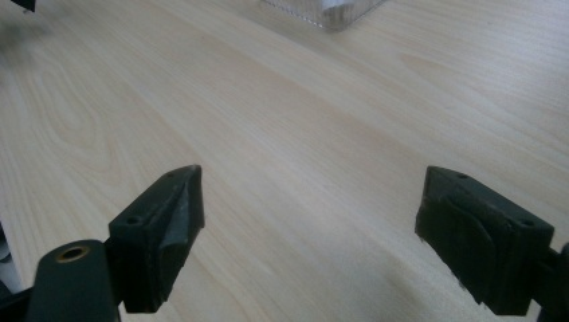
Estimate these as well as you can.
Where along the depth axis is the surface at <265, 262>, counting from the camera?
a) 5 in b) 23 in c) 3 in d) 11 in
a
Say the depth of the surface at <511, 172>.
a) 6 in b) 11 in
a
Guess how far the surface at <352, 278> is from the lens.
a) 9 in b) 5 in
b
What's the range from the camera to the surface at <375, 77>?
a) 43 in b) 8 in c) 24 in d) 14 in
b
